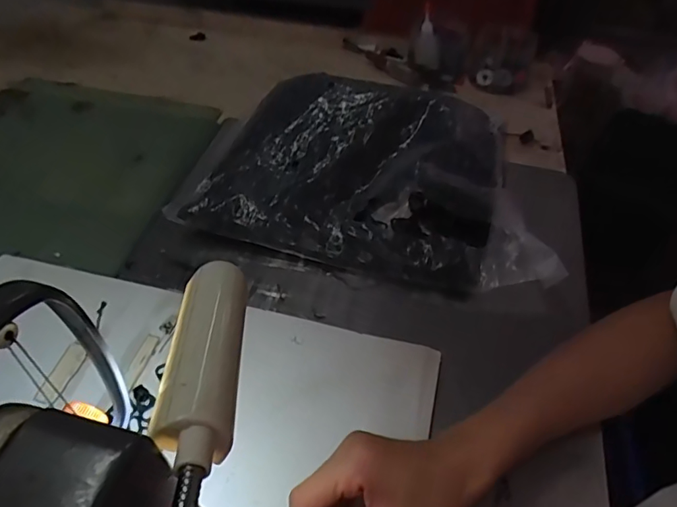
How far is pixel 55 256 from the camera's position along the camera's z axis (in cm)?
45.9

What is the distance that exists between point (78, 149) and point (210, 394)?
0.489 m

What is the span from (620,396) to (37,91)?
69.0cm

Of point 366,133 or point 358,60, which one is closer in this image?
point 366,133

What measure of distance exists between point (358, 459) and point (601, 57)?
0.808 metres

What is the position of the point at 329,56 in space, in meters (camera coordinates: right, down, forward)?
(-0.011, -0.282, 0.717)

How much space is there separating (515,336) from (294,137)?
284mm

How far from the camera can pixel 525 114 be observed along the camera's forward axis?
64.9 cm

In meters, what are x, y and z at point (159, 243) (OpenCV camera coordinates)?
(-0.162, -0.009, 0.463)

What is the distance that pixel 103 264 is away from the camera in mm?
455

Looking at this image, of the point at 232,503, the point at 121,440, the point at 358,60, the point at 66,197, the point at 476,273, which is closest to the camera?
the point at 121,440

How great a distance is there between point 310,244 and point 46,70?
477 mm

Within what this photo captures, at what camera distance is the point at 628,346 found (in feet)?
1.165

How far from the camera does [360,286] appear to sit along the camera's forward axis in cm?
44.7

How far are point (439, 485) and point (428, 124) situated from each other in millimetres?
366

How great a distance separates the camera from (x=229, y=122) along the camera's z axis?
585 mm

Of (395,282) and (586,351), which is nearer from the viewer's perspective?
(586,351)

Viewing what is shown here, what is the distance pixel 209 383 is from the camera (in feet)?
0.498

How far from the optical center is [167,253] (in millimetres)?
460

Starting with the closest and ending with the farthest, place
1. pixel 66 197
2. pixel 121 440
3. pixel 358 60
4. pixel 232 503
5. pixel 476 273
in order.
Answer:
pixel 121 440, pixel 232 503, pixel 476 273, pixel 66 197, pixel 358 60

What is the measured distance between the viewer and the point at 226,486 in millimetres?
332

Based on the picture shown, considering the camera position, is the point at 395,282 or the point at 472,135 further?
the point at 472,135

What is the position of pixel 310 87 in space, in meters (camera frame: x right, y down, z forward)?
(-0.029, -0.179, 0.540)
